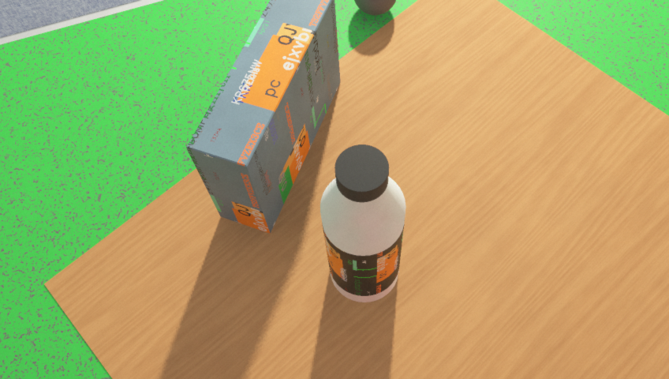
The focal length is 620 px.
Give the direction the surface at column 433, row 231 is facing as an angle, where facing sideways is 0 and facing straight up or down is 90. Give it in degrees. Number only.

90

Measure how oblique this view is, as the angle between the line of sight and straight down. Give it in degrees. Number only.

28

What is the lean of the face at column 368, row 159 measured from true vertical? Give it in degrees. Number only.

90

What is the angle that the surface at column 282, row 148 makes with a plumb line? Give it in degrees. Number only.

0

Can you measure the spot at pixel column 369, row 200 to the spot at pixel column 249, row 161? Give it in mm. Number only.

100

